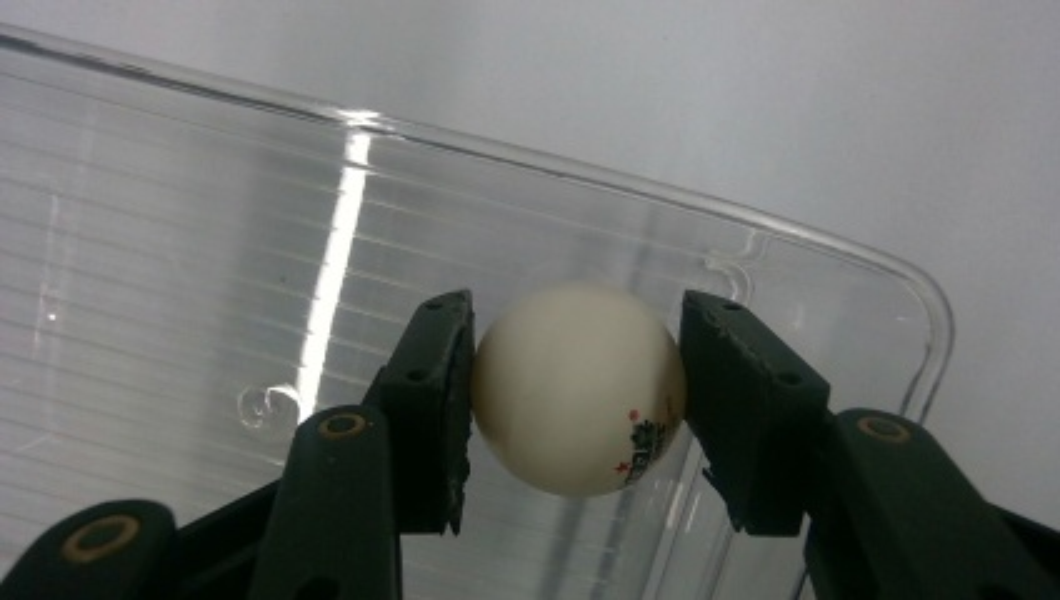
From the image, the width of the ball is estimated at 0.033 metres.
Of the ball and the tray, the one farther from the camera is the tray.
